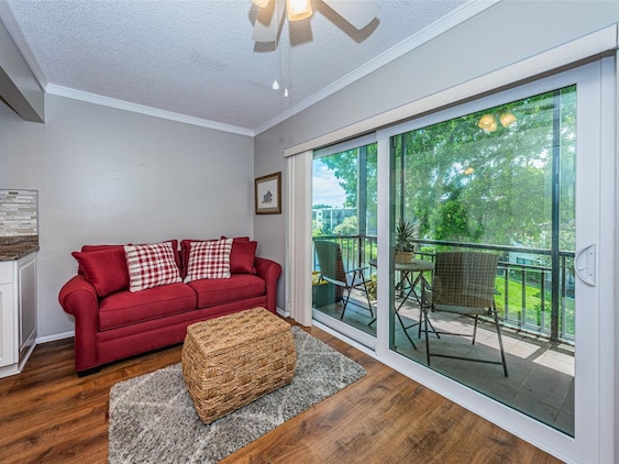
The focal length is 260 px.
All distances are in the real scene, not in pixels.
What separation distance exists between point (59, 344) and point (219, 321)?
1.85 meters

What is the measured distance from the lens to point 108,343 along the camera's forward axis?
81.0 inches

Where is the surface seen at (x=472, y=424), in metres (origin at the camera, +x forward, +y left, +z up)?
(1.54, -0.95, -1.13)

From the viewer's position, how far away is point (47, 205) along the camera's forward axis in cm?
252

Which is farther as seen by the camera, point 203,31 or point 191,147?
point 191,147

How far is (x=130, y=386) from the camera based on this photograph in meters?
1.85

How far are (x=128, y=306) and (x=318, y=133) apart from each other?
2.26 m

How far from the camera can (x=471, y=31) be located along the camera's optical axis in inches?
59.8

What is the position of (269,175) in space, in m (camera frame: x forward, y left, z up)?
(3.41, 0.50, 0.73)

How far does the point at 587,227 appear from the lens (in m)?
1.23

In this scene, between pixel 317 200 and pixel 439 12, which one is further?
pixel 317 200

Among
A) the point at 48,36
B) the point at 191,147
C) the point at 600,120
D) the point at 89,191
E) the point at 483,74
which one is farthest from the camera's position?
the point at 191,147

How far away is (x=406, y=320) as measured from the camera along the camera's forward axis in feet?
7.03

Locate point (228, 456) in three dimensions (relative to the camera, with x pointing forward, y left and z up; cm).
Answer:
(132, 40, -112)

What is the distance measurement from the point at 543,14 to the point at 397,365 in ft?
7.58

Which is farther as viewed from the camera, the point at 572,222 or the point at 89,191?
the point at 89,191

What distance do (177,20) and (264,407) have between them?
2439mm

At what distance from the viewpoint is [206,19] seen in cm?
161

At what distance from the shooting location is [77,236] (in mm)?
2658

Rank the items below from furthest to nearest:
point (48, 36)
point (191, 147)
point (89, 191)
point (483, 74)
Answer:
point (191, 147) > point (89, 191) > point (48, 36) > point (483, 74)

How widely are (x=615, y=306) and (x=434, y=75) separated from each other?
59.9 inches

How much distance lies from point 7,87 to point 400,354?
3.41 meters

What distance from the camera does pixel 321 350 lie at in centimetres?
234
